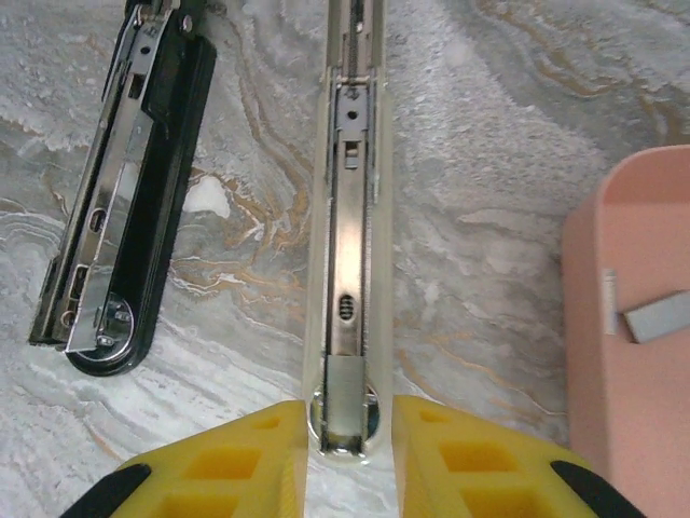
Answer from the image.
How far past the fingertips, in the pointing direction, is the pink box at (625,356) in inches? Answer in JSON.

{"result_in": 2.4}

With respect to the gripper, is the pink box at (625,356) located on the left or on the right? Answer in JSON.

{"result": "right"}

